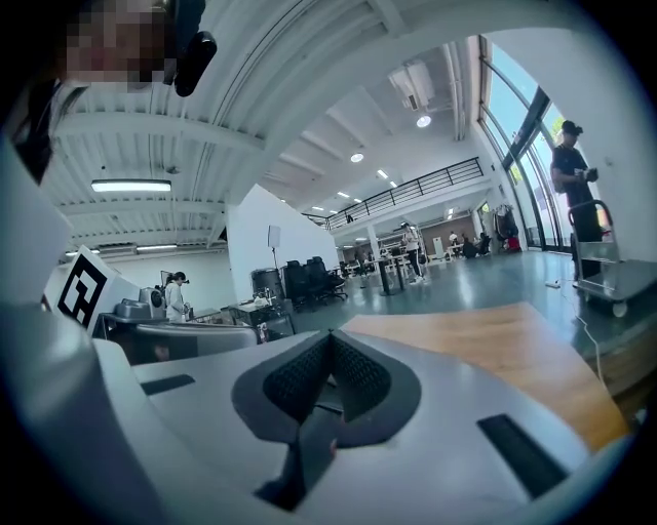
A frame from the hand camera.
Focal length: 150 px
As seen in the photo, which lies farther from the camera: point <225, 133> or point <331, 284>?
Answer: point <331, 284>
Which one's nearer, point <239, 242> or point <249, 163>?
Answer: point <249, 163>
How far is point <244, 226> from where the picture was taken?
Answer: about 3.0 meters
